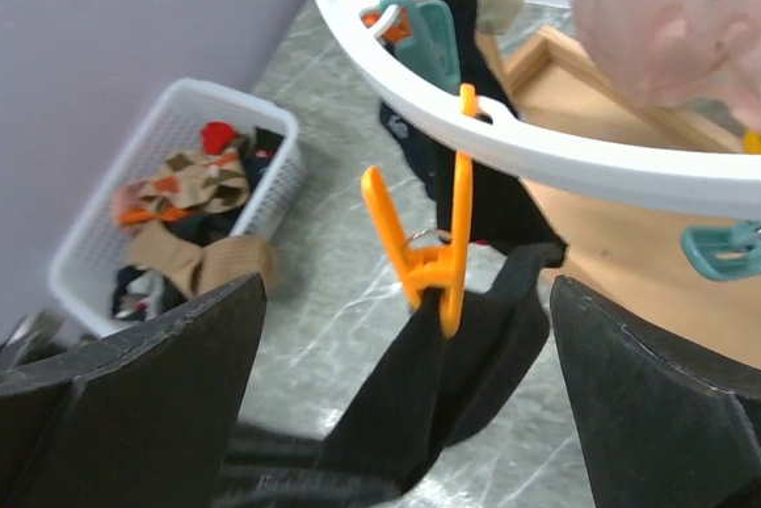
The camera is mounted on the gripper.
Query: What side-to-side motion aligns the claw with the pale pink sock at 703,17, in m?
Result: right: 0.224 metres
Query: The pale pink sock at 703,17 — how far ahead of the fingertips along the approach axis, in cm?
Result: 30.3 centimetres
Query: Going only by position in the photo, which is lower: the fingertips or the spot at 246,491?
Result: the spot at 246,491
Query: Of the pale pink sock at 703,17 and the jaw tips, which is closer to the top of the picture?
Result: the pale pink sock at 703,17
